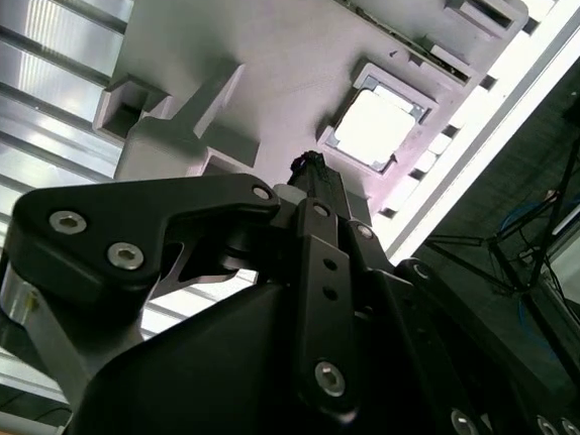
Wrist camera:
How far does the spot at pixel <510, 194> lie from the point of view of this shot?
125.6 cm.
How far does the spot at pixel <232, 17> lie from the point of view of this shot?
24.6 cm.
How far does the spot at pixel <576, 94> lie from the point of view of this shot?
107.8 cm.
